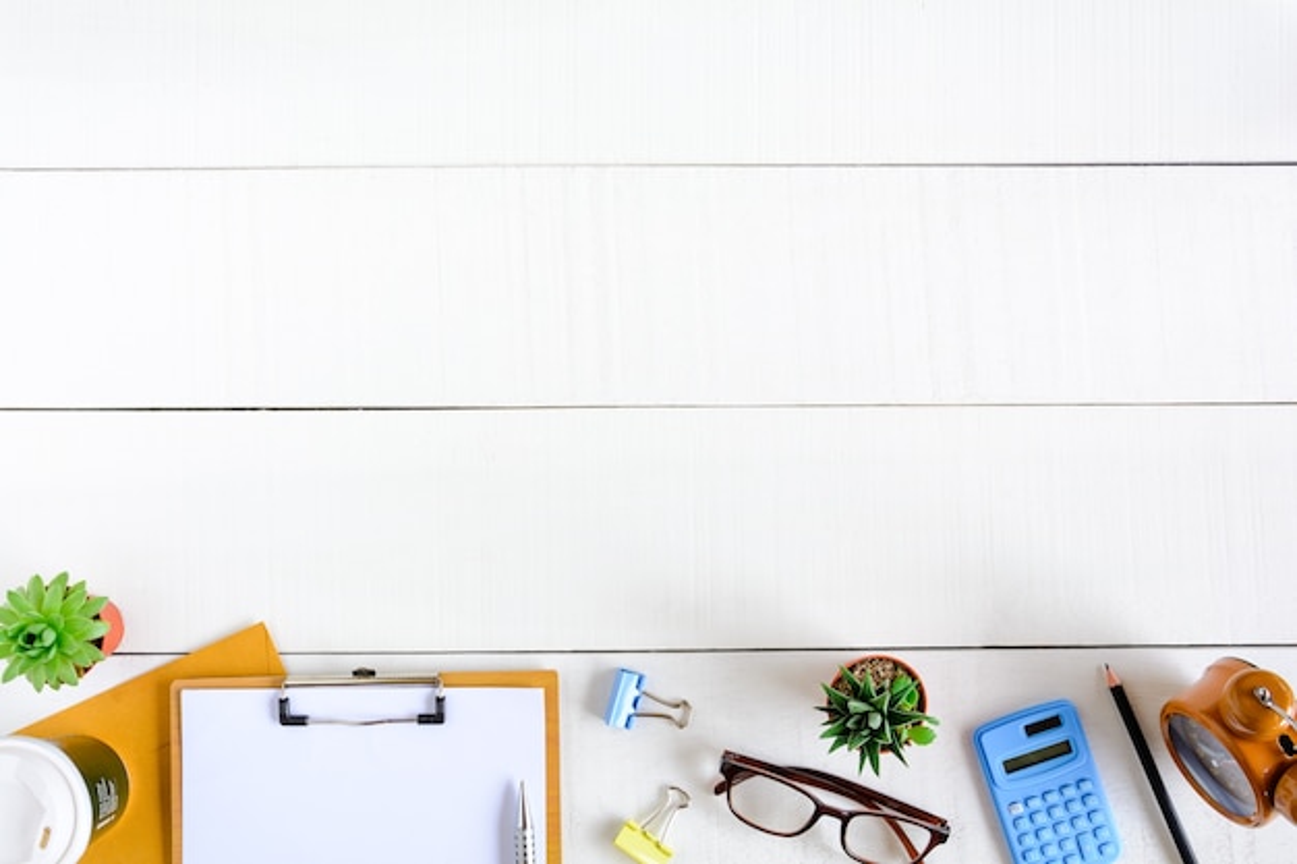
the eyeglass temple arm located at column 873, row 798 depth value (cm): 96.8
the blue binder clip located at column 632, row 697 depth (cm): 96.5
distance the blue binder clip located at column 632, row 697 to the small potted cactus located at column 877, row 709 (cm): 14.3
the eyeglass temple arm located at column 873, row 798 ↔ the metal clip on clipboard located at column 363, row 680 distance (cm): 30.5
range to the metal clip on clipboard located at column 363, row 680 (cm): 96.9
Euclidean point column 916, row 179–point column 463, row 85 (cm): 27.6
